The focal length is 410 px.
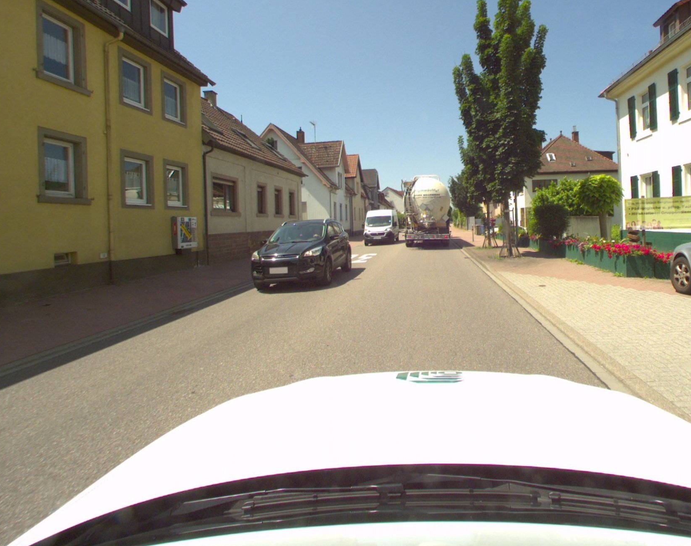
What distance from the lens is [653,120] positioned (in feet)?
46.3

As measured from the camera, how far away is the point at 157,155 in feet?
44.4

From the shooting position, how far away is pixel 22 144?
9.55 m

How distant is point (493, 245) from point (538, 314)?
1478 cm

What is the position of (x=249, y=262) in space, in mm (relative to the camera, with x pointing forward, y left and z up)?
(17138, 3588, 500)

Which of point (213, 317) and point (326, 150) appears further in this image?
point (326, 150)

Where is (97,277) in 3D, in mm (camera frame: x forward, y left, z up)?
(11557, 5948, 3)

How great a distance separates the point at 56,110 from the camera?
10.2 meters

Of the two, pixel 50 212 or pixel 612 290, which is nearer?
pixel 612 290

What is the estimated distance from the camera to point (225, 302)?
929 cm

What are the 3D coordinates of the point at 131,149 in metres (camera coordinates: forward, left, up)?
(12.52, 5.87, 3.50)

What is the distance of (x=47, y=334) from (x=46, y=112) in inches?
219

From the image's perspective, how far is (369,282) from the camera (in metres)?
10.2

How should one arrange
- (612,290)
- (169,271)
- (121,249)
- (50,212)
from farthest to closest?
(169,271)
(121,249)
(50,212)
(612,290)

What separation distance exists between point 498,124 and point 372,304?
8707mm

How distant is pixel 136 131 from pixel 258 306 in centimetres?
751

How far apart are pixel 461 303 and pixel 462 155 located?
13934 millimetres

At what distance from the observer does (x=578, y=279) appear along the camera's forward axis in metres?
8.30

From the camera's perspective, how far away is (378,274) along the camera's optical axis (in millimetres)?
11546

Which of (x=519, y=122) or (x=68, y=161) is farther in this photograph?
(x=519, y=122)

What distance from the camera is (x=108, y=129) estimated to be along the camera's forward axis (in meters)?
11.5

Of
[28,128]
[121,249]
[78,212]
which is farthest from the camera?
[121,249]

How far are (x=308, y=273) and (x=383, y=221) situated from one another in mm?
20009
